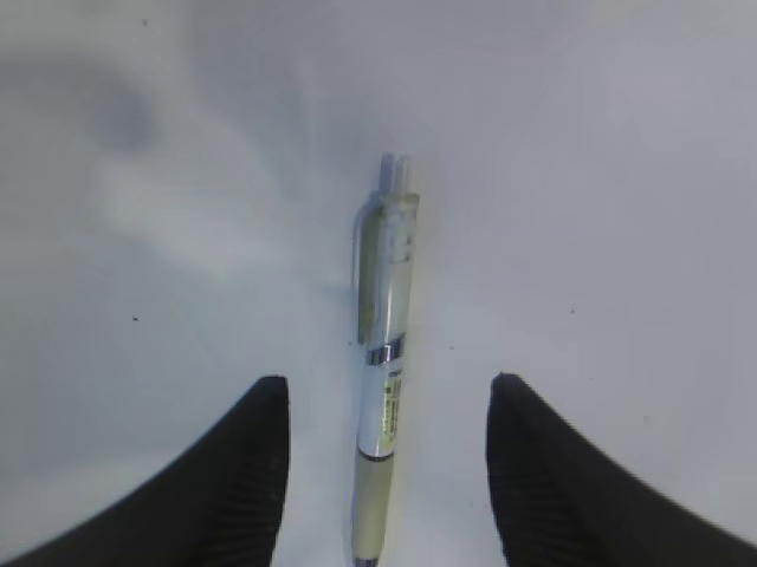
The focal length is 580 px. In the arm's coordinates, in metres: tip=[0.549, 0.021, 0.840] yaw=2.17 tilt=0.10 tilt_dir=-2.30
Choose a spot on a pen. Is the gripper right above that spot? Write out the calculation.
Pen: pixel (383, 367)
Spot straight below the gripper: (392, 324)
Error right in the image ≈ -0.002 m
Error up in the image ≈ -0.013 m
Image right, in the arm's axes = (cos(yaw), sin(yaw)) = (cos(2.17), sin(2.17)) = (-0.564, 0.826)
Image up, in the arm's axes = (-sin(yaw), cos(yaw)) = (-0.826, -0.564)
Move = error right × image right + error up × image up = -0.002 × (-0.564, 0.826) + (-0.013) × (-0.826, -0.564) = (0.012, 0.006) m
Goal = tip + move = (0.549, 0.021) + (0.012, 0.006) = (0.561, 0.027) m
Distance to move = √(0.012² + 0.006²) = 0.013 m
Lined up (within 0.02 m)? 0.013 < 0.02, so yes
